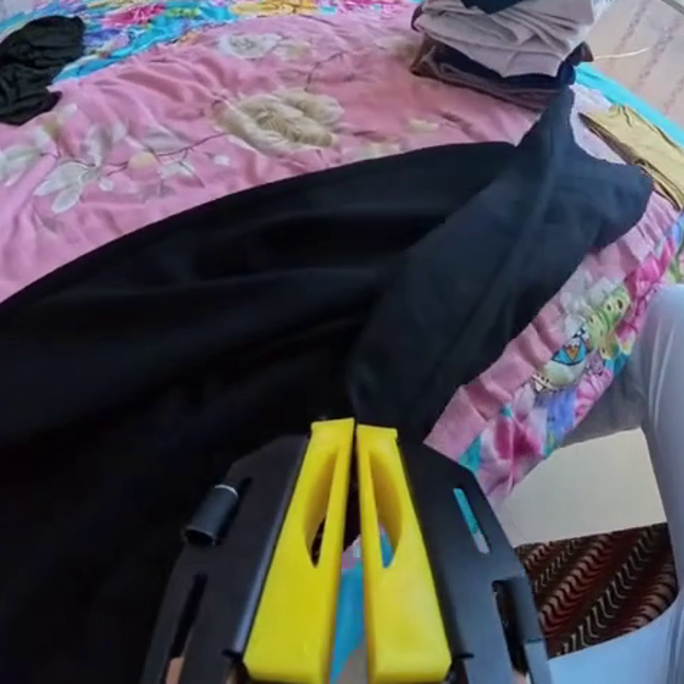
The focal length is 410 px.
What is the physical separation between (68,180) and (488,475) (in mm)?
591

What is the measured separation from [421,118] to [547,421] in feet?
1.49

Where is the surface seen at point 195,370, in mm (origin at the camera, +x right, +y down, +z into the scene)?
(-109, 19, 292)

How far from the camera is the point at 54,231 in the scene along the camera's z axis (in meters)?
0.39

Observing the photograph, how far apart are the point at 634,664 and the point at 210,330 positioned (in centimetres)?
45.0

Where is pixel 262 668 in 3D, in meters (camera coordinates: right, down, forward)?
(-0.014, 0.053, 0.051)

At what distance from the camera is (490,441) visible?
33.6cm

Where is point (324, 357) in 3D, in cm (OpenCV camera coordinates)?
(-1.3, 1.2, 30.5)

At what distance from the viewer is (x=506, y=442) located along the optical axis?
13.53 inches

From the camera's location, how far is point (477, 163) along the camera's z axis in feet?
1.55

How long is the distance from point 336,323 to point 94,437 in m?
0.20

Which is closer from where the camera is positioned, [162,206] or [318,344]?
[318,344]

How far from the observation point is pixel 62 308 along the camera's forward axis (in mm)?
306

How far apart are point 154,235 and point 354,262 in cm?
19.4

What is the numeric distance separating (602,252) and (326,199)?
0.35m

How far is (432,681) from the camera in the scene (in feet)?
0.17

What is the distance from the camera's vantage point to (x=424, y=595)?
0.211 feet

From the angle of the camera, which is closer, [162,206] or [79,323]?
[79,323]

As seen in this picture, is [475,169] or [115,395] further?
[475,169]

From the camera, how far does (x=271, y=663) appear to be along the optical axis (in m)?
0.05

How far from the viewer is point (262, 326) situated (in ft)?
1.02

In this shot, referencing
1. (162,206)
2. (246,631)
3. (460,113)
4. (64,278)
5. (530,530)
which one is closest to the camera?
(246,631)

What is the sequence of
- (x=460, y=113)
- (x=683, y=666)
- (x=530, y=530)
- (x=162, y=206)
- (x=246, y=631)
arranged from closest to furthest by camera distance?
(x=246, y=631), (x=683, y=666), (x=162, y=206), (x=460, y=113), (x=530, y=530)
